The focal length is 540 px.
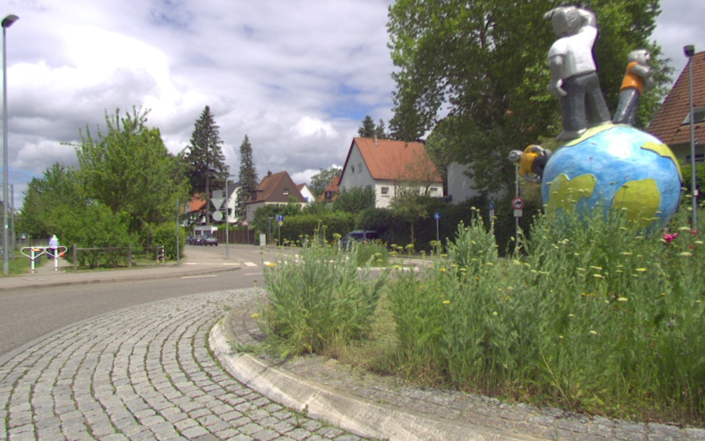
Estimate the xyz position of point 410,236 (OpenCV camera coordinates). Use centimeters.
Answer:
(429, 113, 4061)

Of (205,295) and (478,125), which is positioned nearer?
(205,295)

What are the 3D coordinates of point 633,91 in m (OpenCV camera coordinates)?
(4.30, -1.93, 8.62)

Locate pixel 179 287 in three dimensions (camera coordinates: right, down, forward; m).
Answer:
(-5.20, 1.94, 15.79)

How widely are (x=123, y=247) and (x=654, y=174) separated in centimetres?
1894

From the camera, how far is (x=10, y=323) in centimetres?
884

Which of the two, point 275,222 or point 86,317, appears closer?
point 86,317

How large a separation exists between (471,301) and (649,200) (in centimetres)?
428

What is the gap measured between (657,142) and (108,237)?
19660mm

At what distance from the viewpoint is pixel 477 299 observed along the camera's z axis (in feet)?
15.1

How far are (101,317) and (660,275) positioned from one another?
28.4 ft

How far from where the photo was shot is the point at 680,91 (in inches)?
1275

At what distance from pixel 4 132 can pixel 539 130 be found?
94.4 feet

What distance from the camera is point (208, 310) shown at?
9814mm

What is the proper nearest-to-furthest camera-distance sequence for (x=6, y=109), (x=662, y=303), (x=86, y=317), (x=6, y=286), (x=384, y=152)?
(x=662, y=303) < (x=86, y=317) < (x=6, y=286) < (x=6, y=109) < (x=384, y=152)

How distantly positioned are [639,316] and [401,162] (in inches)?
2289

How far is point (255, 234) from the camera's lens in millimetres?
67463

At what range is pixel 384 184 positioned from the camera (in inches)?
2294

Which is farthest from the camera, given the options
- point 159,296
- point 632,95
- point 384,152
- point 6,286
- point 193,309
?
point 384,152

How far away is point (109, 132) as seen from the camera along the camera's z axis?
22.6 m

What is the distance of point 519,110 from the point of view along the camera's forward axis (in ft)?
108

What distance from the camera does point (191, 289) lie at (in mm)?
14889

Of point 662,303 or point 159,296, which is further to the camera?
point 159,296
